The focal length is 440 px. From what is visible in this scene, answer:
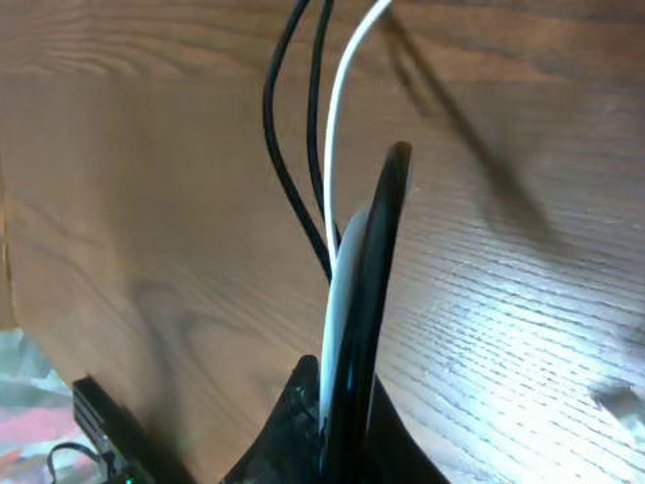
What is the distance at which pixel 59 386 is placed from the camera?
937mm

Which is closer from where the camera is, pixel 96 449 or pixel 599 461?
pixel 599 461

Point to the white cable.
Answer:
(333, 101)

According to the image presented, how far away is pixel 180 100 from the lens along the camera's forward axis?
34.2cm

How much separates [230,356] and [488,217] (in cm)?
23.5

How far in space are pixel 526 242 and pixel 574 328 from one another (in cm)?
3.9

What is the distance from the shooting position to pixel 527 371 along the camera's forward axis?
190 millimetres

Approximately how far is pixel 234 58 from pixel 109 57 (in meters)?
0.197

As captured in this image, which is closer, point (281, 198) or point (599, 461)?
point (599, 461)

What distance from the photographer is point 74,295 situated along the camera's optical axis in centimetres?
57.4

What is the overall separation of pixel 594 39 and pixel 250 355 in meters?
0.279

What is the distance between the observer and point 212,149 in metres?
0.322

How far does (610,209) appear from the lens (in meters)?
0.161

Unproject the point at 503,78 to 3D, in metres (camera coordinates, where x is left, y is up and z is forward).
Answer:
(-0.075, 0.068, 0.180)

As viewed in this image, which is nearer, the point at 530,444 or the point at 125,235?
the point at 530,444

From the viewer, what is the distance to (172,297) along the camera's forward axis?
39.5 cm

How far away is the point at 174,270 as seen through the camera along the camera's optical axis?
386 millimetres

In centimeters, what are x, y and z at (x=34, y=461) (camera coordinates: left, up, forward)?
(62.0, -47.2, 93.4)
